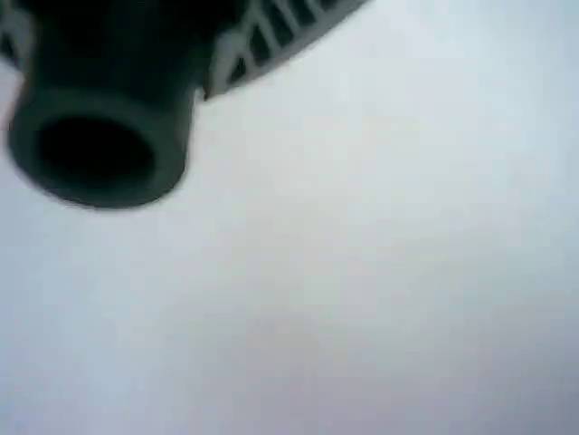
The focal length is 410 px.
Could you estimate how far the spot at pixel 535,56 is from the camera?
Close to 15.7 cm.
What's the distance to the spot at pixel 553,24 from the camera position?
Roughly 15.1 cm from the viewpoint.
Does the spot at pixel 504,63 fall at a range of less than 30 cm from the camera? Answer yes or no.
yes
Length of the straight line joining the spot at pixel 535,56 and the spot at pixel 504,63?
approx 1.1 cm
